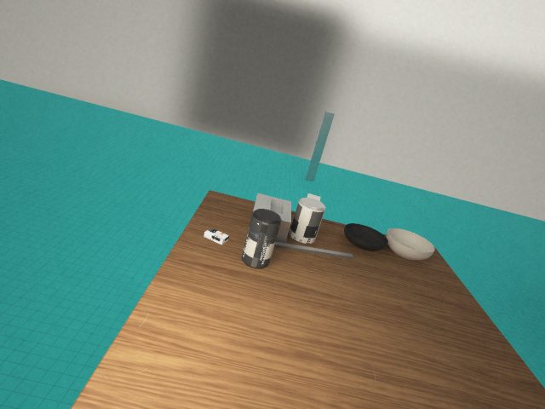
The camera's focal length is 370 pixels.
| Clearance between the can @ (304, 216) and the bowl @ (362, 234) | 9.3 cm |
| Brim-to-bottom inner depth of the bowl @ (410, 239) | 3.9 cm |
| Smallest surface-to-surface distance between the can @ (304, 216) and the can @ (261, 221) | 14.8 cm |
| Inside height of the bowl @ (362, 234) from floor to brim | 3.4 cm |
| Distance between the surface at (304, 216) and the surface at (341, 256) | 14.4 cm |
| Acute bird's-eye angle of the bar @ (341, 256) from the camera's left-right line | 8° |
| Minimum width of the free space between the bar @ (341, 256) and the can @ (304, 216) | 2.4 cm |
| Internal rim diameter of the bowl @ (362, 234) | 12.6 cm |
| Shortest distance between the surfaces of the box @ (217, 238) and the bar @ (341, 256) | 6.4 cm |
